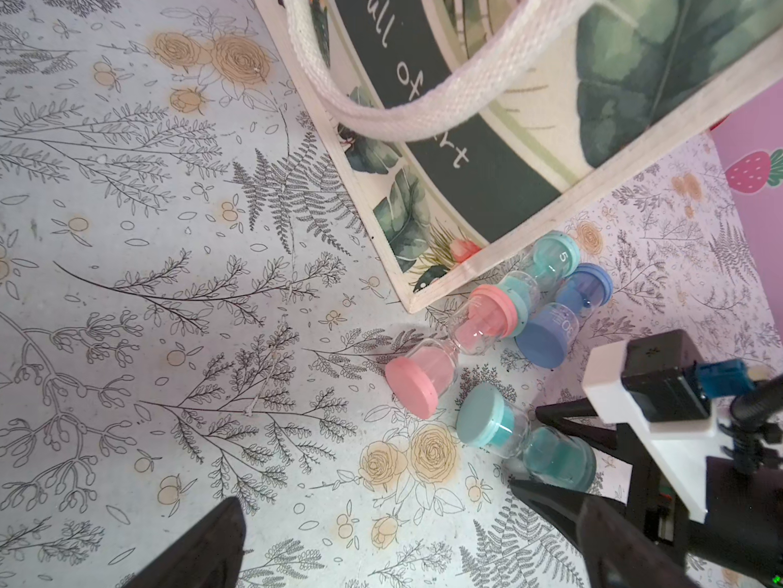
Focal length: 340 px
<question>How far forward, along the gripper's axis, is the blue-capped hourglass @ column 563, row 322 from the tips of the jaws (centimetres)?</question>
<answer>18.2 centimetres</answer>
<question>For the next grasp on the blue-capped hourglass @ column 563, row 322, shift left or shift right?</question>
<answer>right</answer>
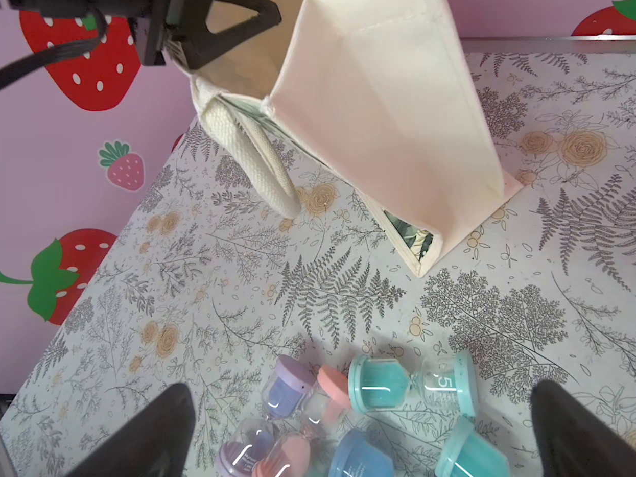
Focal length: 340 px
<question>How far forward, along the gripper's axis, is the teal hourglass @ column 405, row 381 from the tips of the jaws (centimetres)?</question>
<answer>13.6 centimetres</answer>
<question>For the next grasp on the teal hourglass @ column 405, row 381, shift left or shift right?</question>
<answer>right</answer>
